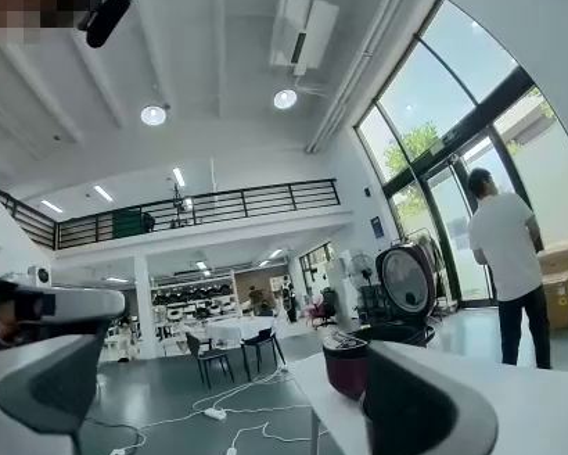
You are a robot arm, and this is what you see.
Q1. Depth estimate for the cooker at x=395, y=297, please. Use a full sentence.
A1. The camera's distance to the cooker at x=395, y=297 comes out to 2.6 ft.

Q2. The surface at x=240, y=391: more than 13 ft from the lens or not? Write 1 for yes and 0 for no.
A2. 0

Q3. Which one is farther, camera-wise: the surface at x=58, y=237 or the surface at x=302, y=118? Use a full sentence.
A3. Between the surface at x=58, y=237 and the surface at x=302, y=118, the greater distance from the camera belongs to the surface at x=302, y=118.

